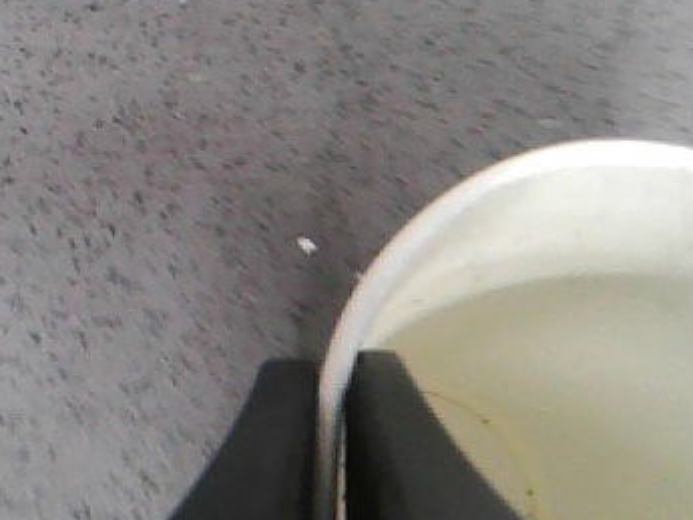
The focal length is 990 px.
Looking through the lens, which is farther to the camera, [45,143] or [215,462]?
[45,143]

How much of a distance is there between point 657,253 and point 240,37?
0.571 feet

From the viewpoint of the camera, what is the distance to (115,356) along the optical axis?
0.256 meters

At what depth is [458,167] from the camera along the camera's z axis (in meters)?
0.271

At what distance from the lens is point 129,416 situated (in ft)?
0.831

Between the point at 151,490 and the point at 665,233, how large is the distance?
16.1cm

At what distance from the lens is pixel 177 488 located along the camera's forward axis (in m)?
0.250

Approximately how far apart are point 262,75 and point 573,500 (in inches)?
6.13

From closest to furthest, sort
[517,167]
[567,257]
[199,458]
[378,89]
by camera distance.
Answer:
[517,167], [567,257], [199,458], [378,89]

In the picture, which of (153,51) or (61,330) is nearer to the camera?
(61,330)

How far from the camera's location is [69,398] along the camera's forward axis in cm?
25.3

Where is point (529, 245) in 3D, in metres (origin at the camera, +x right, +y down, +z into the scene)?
(0.024, -0.002, 0.134)

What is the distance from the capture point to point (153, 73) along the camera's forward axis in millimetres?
276

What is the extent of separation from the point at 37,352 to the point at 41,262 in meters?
0.024

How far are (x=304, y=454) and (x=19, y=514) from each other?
173mm

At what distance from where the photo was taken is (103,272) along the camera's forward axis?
0.858 feet

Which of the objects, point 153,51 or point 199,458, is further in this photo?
point 153,51

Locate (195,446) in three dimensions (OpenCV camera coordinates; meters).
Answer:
(-0.038, 0.047, 0.253)

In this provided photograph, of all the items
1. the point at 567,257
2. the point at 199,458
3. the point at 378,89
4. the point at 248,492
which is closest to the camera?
the point at 248,492

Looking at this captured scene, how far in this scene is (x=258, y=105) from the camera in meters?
0.274

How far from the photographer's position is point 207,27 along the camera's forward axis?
27.9 centimetres

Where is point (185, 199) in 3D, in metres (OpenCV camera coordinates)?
(-0.044, -0.016, 0.267)

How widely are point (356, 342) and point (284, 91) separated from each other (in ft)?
0.569
